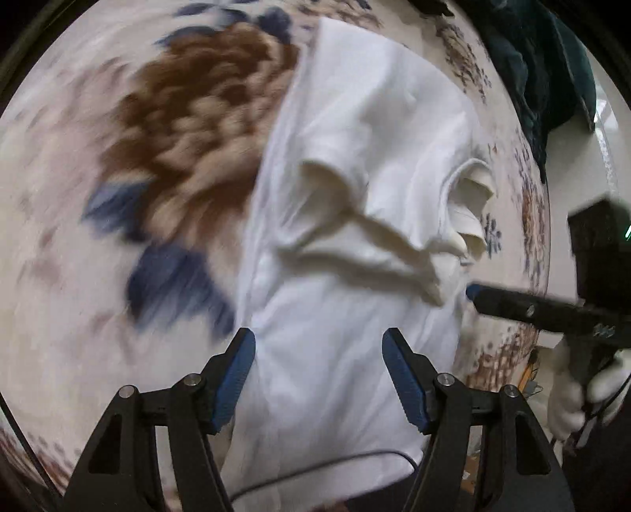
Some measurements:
Prompt: For point column 389, row 297 and point column 251, row 212, whose distance to the camera is larger? Use a full sentence.
Response: Of point column 389, row 297 and point column 251, row 212, the one with the larger depth is point column 389, row 297.

Prompt: Do you have the flowered cloth in sight?
Response: Yep

